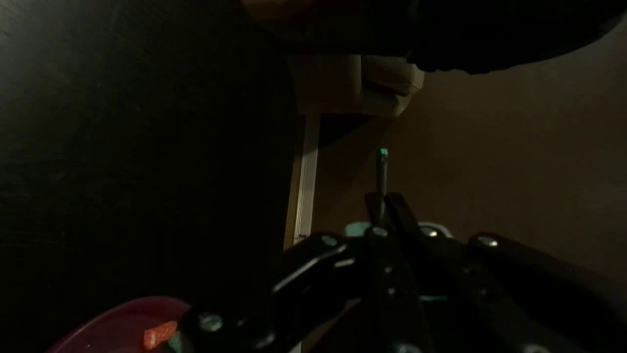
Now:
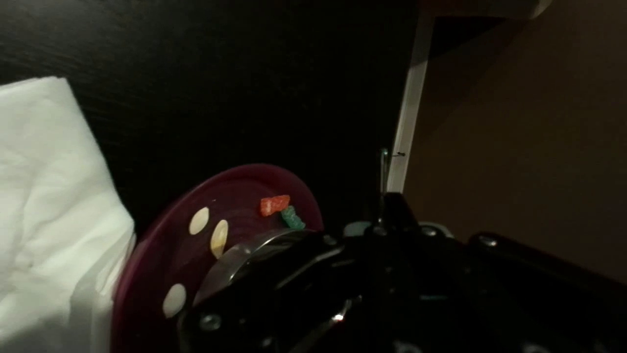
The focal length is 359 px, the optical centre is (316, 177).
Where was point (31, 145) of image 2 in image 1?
out of view
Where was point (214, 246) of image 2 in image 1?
out of view
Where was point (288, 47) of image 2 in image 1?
[172, 177]
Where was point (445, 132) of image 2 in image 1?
[340, 213]
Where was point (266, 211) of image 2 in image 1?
[150, 343]
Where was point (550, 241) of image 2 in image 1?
hidden
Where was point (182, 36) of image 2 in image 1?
[56, 185]
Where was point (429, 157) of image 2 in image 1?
hidden
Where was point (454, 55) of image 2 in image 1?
[339, 145]
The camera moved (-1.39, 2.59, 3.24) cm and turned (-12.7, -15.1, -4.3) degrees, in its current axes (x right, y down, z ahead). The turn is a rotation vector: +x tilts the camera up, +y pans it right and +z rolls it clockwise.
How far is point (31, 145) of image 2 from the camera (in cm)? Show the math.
In image 1: out of view, so can't triangulate
Depth by eye ≈ 15.2 cm
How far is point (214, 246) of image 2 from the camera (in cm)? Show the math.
In image 1: out of view, so can't triangulate
Depth by eye ≈ 24.2 cm
